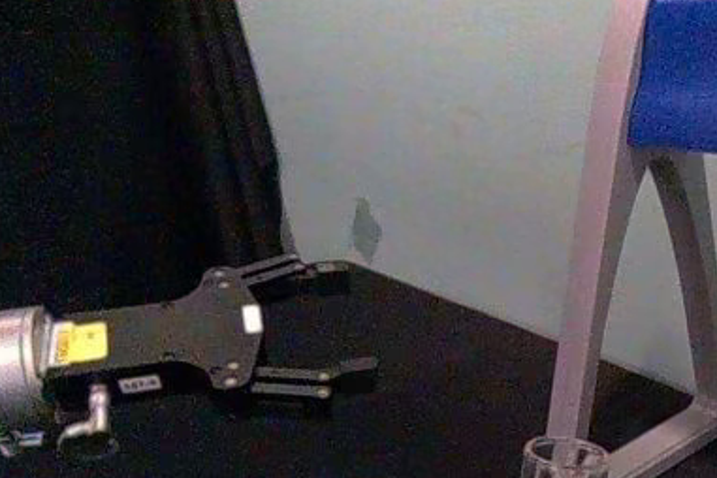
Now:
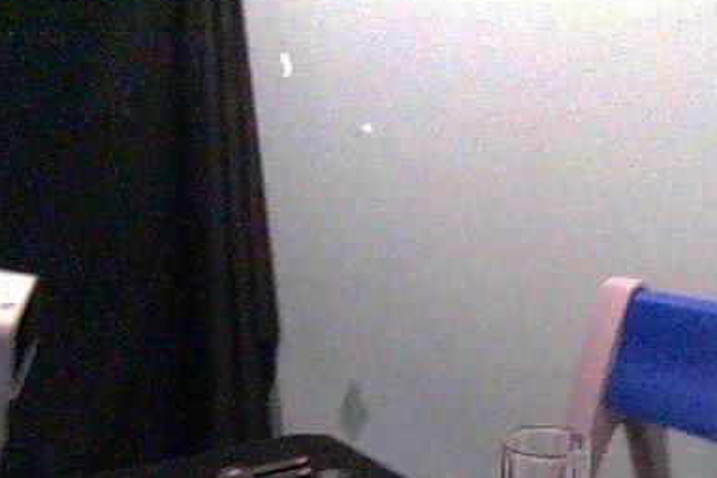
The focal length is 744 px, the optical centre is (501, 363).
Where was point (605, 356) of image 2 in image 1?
[623, 78]
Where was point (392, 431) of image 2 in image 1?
[406, 241]
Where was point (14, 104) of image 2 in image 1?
out of view
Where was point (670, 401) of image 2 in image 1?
[706, 122]
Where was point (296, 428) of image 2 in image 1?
[310, 255]
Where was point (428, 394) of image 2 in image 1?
[438, 193]
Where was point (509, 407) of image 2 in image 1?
[525, 191]
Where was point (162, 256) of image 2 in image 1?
[136, 80]
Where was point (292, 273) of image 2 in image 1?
[279, 83]
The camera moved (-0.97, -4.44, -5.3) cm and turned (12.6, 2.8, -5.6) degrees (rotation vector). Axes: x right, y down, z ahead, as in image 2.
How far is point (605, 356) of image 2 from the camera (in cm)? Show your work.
In image 1: (623, 78)
Lens distortion: small
Corrected for the turn = (623, 78) rotated by (-12.6, -2.8, 5.6) degrees = (598, 265)
Shift in y = 265 - 356 = -91 px
Pixels from centre = 265 - 363 = -98 px
Depth = (focal length * move down - pixels from centre * move ahead) / shift = (744 * (-4.44) - (-98) * (-5.3)) / (-91) = (-3303.36 - 519.4) / (-91) = -3822.76 / (-91) = 42.0 cm
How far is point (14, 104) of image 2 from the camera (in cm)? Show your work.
In image 1: out of view, so can't triangulate
Estimated depth ≈ 82.5 cm
